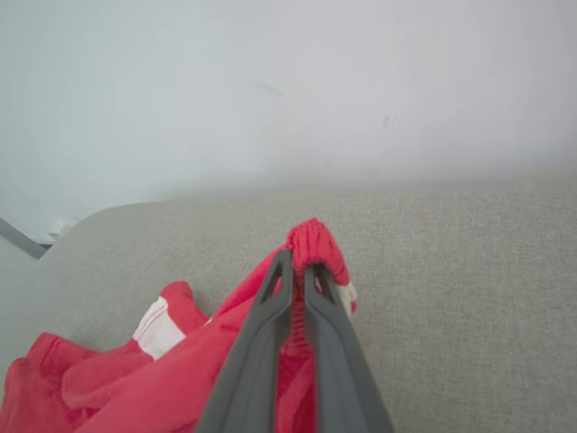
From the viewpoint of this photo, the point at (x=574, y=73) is 307 mm away.
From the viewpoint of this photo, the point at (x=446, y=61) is 343 mm away.
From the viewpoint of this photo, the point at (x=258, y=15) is 372 mm away.
